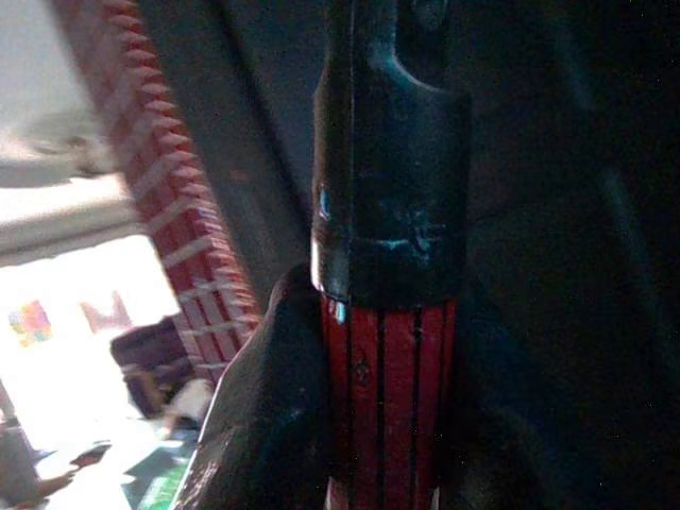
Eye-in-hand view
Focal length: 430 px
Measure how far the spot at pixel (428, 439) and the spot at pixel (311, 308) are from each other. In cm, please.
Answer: 2.7 cm.
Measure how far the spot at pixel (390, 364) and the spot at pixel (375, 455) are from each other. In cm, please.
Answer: 1.6 cm.
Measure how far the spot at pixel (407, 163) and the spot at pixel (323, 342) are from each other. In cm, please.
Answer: 2.9 cm.
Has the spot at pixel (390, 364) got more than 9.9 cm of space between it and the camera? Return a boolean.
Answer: False
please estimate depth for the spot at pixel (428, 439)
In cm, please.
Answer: 6.5 cm.
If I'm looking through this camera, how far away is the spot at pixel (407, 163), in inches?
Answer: 2.2 in.
